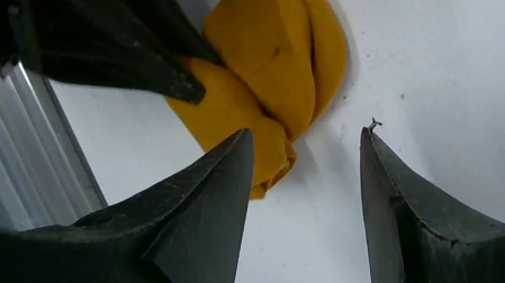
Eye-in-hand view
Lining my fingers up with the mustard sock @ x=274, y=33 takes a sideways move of 2 cm to the left.
